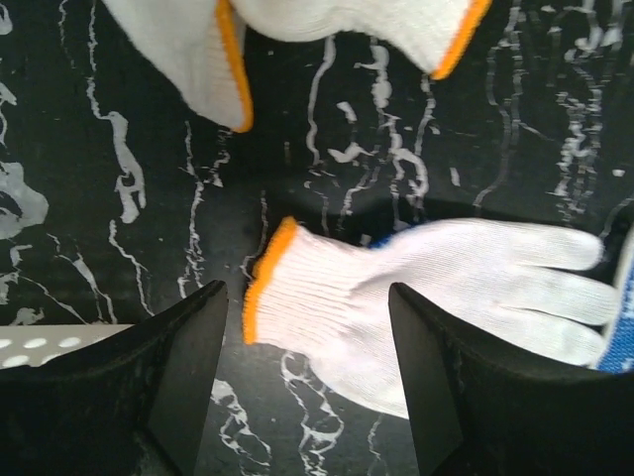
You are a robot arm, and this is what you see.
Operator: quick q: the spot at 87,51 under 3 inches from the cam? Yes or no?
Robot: No
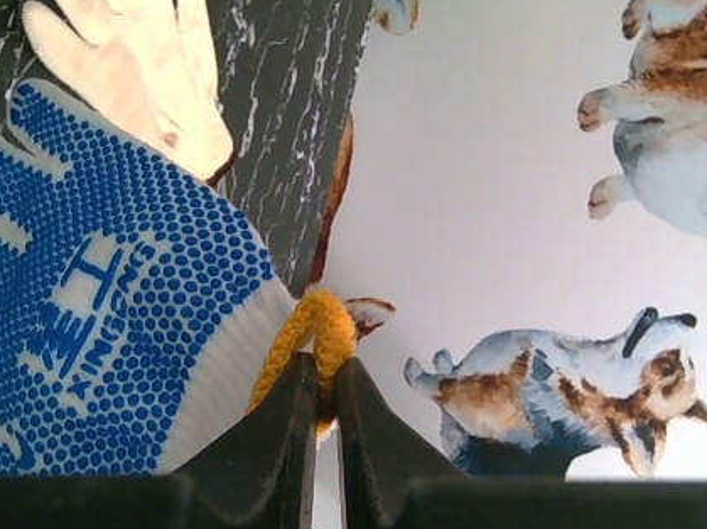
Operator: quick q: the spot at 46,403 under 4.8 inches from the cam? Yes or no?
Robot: No
